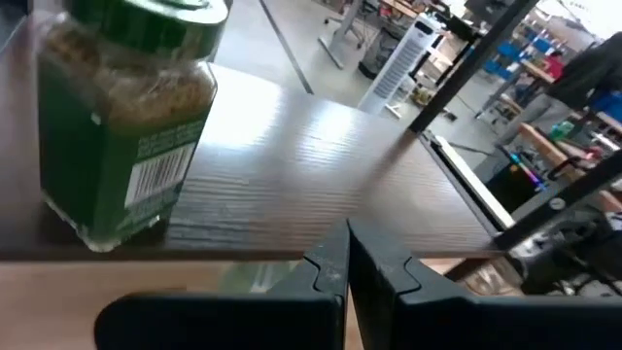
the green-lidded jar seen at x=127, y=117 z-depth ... 9 cm
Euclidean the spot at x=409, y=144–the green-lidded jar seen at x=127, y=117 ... 34 cm
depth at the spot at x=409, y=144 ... 39 cm
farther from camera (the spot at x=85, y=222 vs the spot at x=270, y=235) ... the spot at x=270, y=235
